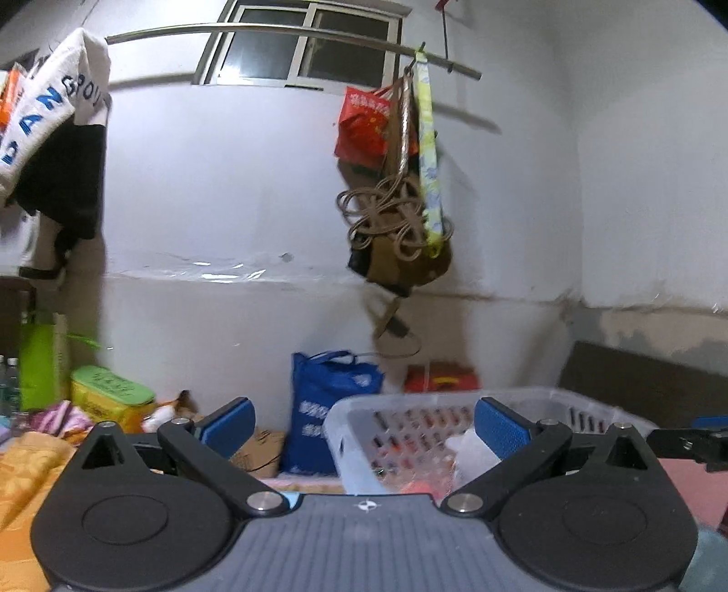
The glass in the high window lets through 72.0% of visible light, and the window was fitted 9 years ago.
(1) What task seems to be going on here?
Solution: Possibly handling items in a basket
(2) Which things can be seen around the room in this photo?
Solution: There is a white plastic basket, a blue bag, a yellow container with a green lid, a red box, and bags and cloths hanging from a pole.
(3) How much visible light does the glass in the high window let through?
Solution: 72.0%
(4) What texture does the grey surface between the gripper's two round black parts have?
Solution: Ribbed
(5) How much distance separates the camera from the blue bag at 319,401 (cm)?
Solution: 92.5 cm.
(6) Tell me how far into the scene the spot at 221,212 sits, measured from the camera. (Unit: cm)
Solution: 93.8 cm.
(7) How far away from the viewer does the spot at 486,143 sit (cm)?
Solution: 110.2 cm.
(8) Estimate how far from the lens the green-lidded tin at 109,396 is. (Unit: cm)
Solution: 75.8 cm.
